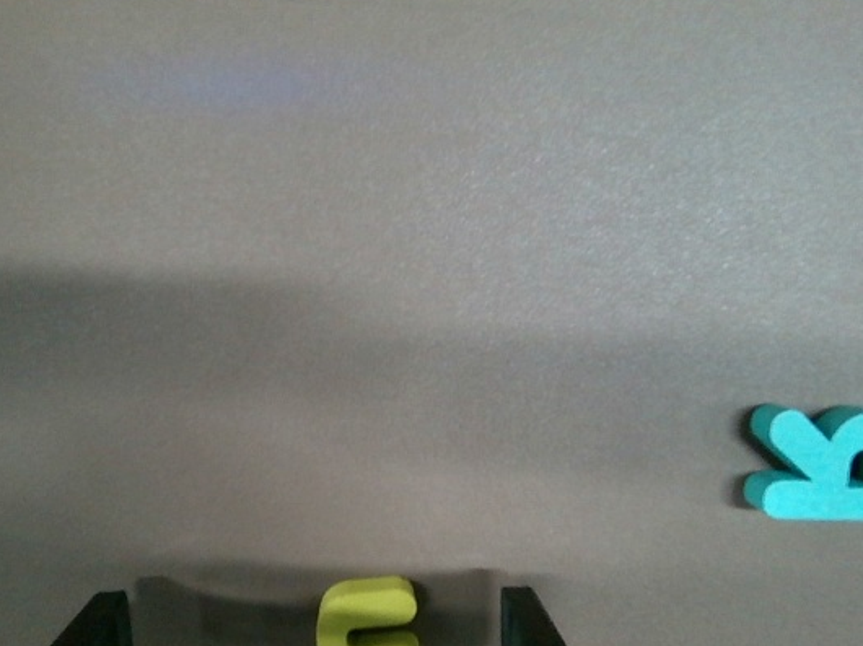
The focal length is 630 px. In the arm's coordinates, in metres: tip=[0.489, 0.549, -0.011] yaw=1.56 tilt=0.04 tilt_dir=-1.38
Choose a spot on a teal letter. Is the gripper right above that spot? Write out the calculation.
Teal letter: at (816, 464)
Spot straight below the gripper: (317, 597)
Error right in the picture ≈ 0.115 m
Error up in the picture ≈ 0.039 m
Picture right, in the arm's axes = (cos(yaw), sin(yaw)) = (cos(1.56), sin(1.56)) = (0.011, 1.000)
Picture up, in the arm's axes = (-sin(yaw), cos(yaw)) = (-1.000, 0.011)
Move = error right * picture right + error up * picture up = 0.115 * (0.011, 1.000) + 0.039 * (-1.000, 0.011) = (-0.038, 0.115) m
Goal = tip + move = (0.489, 0.549) + (-0.038, 0.115) = (0.451, 0.664) m
Distance to move = sqrt((-0.038)^2 + 0.115^2) = 0.121 m
Lined up (within 0.02 m)? 0.121 >= 0.02, so no
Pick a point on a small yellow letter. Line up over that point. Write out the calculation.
Small yellow letter: at (370, 630)
Spot straight below the gripper: (317, 597)
Error right in the picture ≈ 0.014 m
Error up in the picture ≈ -0.004 m
Picture right, in the arm's axes = (cos(yaw), sin(yaw)) = (cos(1.56), sin(1.56)) = (0.011, 1.000)
Picture up, in the arm's axes = (-sin(yaw), cos(yaw)) = (-1.000, 0.011)
Move = error right * picture right + error up * picture up = 0.014 * (0.011, 1.000) + (-0.004) * (-1.000, 0.011) = (0.004, 0.014) m
Goal = tip + move = (0.489, 0.549) + (0.004, 0.014) = (0.493, 0.563) m
Distance to move = sqrt(0.004^2 + 0.014^2) = 0.015 m
Lined up before moving (within 0.02 m)? 0.015 < 0.02, so yes
